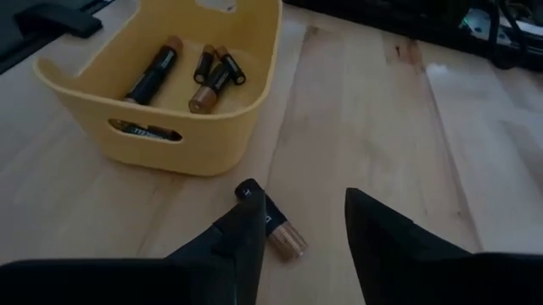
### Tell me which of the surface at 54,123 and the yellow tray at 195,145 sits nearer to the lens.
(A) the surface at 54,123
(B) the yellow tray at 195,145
B

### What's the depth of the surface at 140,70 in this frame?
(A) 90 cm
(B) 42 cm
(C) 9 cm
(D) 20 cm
D

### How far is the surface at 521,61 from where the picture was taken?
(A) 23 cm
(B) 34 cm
B

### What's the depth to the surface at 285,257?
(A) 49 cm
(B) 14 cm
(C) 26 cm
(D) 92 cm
B

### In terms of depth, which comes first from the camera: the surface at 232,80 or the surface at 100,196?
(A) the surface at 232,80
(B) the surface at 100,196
B

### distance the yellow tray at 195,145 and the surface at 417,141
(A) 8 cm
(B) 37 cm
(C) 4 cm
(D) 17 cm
D

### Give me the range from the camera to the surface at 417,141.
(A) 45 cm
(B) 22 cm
B

